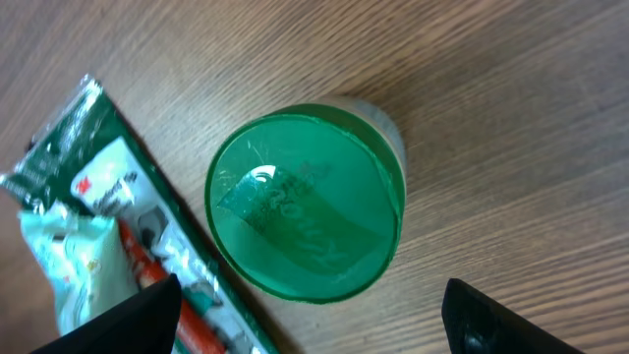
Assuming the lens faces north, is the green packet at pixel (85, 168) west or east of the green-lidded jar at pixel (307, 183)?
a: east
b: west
b

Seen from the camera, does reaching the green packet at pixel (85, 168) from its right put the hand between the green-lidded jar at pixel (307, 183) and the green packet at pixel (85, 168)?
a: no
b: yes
b

